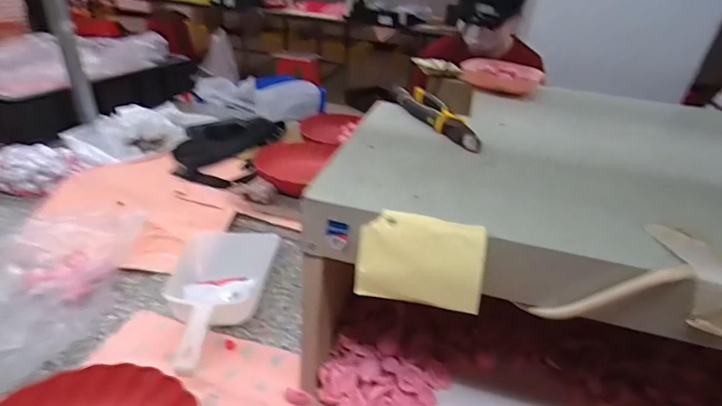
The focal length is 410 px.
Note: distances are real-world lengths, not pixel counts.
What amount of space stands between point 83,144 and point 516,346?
98.0 centimetres

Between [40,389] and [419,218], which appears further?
[40,389]

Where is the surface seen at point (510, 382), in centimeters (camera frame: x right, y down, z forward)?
(18.7, 22.4, 50.8)

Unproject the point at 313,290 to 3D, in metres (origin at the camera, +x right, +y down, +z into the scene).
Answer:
(-0.047, 0.086, 0.400)

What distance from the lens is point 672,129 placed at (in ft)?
1.812

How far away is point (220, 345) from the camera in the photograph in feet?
1.736

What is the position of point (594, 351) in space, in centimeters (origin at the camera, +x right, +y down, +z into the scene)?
(31.0, 19.7, 53.9)

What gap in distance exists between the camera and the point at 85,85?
99.1cm

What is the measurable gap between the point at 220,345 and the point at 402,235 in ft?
1.093

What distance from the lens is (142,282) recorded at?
2.099 feet

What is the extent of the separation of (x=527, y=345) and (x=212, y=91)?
2.103 m

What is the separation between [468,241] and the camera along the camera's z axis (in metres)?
0.319

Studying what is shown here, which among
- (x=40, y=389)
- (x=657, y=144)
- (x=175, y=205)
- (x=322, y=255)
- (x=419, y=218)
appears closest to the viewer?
(x=419, y=218)

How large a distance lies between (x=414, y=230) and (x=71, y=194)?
2.290 feet

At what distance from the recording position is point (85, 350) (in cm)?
51.3

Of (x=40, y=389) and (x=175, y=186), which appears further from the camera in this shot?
(x=175, y=186)

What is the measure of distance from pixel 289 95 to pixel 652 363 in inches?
81.21

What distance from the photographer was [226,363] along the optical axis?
501 millimetres

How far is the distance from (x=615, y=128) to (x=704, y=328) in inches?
17.98

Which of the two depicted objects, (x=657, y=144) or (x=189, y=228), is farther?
(x=189, y=228)

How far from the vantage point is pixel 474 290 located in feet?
1.058

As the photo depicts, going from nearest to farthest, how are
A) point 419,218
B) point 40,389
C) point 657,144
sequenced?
point 419,218
point 40,389
point 657,144

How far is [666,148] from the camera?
586mm
